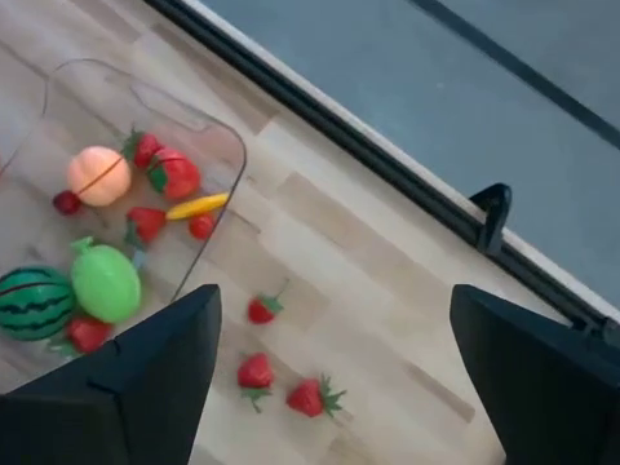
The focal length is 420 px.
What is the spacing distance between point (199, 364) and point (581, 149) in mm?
1818

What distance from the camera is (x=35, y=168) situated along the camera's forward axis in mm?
410

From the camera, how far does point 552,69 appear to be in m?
1.626

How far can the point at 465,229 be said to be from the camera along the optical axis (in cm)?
44.6

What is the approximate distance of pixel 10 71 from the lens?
1.411ft

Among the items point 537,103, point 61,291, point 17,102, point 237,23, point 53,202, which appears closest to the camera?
point 61,291

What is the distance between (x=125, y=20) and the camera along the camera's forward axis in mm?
463

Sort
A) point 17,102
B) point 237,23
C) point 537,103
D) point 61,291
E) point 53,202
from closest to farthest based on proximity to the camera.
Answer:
point 61,291 → point 53,202 → point 17,102 → point 237,23 → point 537,103

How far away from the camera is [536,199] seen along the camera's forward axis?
4.796 feet

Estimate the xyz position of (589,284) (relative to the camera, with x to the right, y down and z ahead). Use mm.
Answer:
(941, 176, 1410)

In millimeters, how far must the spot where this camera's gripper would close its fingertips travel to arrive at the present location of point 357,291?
324

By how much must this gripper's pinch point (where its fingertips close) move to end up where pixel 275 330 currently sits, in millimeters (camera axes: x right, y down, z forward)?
(-43, 76, 298)

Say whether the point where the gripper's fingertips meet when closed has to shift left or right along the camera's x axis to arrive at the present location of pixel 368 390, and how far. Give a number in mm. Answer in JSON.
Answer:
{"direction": "right", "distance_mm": 46}

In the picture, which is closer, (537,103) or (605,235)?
(605,235)

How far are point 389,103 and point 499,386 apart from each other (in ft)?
4.862

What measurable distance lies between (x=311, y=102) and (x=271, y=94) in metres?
0.047

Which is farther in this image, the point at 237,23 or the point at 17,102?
the point at 237,23

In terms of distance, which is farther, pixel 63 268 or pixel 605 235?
pixel 605 235

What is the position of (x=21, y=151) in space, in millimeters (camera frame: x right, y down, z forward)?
(-286, -80, 412)

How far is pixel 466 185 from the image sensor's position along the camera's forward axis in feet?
4.699

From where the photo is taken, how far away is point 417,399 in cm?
41.1

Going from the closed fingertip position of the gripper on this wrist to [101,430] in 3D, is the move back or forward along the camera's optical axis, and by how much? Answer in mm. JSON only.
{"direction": "back", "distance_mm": 56}

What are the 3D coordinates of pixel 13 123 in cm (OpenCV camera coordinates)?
(-29.8, -11.0, 41.8)

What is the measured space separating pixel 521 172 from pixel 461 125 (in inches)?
10.44

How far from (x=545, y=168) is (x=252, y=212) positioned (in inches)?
55.67

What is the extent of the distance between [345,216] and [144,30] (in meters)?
0.304

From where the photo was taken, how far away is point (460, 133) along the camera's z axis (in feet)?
4.864
